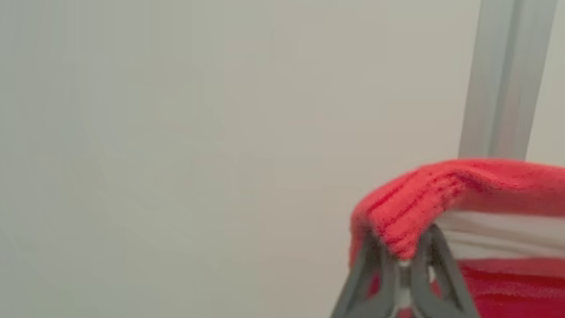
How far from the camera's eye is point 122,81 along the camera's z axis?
12.26 inches

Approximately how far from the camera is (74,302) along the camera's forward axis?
0.330 metres

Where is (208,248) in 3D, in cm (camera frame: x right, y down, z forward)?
(-4.6, 5.8, 33.2)

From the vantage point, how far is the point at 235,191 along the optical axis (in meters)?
0.322

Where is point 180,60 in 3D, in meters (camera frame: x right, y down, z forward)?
(-0.058, -0.057, 0.317)

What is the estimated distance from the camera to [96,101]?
1.021ft

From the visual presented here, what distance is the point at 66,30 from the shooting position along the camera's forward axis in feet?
1.007

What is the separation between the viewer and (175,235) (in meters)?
0.325

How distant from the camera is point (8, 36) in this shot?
0.995 feet

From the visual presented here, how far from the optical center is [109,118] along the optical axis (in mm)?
313

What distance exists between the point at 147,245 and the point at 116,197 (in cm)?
3.4

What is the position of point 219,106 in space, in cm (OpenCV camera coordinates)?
(-3.6, -3.1, 32.0)

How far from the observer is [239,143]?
1.054ft

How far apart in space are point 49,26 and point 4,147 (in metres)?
0.072
